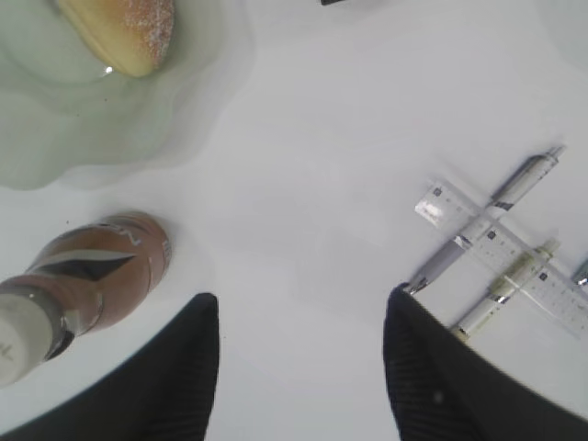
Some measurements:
From the lens, the bread seen at (124,31) is about 24.2 centimetres away.
The actual distance between the bread seen at (124,31) and the surface at (374,181) is close to 18.1 centimetres.
The estimated depth of the surface at (544,171) from the camera is 31.7 centimetres.
The ruler seen at (515,276) sits 32.6 centimetres from the camera.
The depth at the coffee seen at (91,286) is 21.0 centimetres.
For the surface at (374,181) versus the surface at (99,283), the deeper object is the surface at (374,181).
